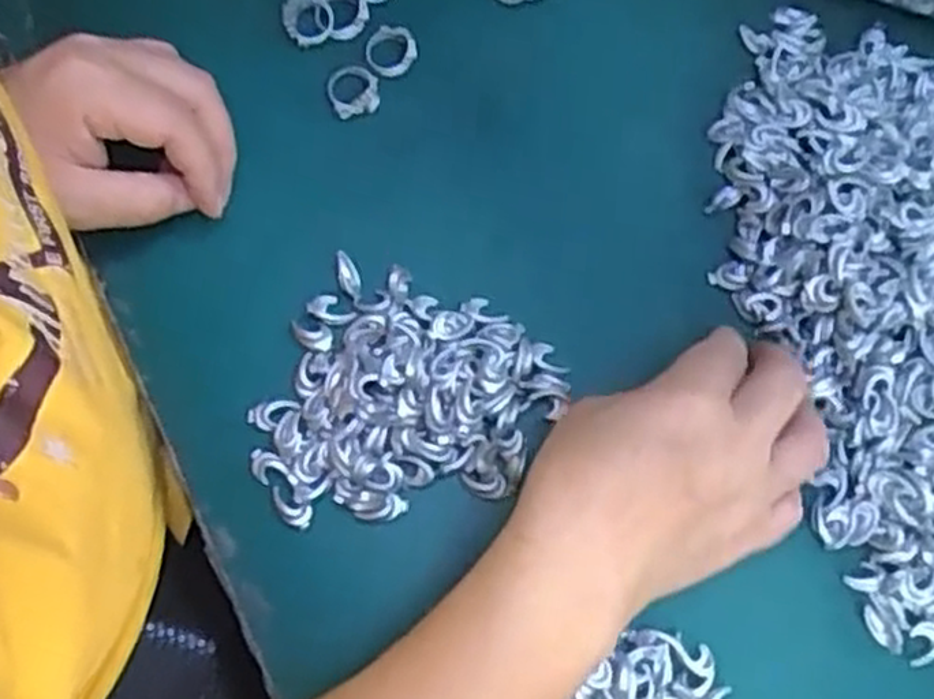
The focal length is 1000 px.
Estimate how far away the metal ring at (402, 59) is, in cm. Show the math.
Endpoints: (364, 52), (418, 52)
Actual size ≈ 2.4 cm
Apparent size = 418 - 364 = 54 px
Distance = focal length * actual size / apparent size = 1000 * 2.4 / 54 = 44.4 cm
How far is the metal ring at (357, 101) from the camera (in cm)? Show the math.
Endpoints: (348, 65), (348, 119)
Actual size ≈ 2.4 cm
Apparent size = 119 - 65 = 54 px
Distance = focal length * actual size / apparent size = 1000 * 2.4 / 54 = 44.4 cm
